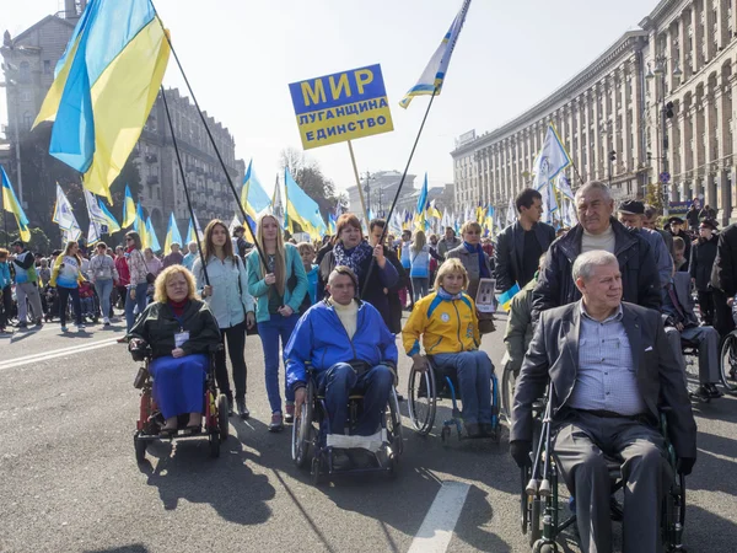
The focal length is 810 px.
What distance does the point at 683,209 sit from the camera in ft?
98.7

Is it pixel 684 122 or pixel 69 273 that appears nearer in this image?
pixel 69 273

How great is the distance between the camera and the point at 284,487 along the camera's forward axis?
17.8ft

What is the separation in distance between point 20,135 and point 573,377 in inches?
2706

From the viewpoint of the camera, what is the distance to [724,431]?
6625mm

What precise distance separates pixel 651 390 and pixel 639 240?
139cm

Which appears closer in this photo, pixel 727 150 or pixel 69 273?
pixel 69 273

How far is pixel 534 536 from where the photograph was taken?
395 cm

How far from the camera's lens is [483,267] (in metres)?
10.4

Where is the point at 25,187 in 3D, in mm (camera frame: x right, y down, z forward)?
(-26425, -6854, 62281)

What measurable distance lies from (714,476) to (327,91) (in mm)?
5276

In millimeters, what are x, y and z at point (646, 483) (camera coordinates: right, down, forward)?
(1206, 897, 3508)

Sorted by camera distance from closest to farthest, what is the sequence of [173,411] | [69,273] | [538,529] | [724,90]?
[538,529] < [173,411] < [69,273] < [724,90]

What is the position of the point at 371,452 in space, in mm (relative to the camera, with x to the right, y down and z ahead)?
(21, 1226, 5629)

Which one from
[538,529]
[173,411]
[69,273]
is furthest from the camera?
[69,273]

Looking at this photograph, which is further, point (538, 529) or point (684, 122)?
point (684, 122)

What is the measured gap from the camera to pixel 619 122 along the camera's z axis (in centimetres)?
7450

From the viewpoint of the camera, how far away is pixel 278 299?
7.56m

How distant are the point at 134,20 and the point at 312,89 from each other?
222 cm

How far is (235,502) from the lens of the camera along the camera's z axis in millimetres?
5121

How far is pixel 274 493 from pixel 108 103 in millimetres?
3442

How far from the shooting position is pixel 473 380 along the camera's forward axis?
21.1ft

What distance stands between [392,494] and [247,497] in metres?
0.93
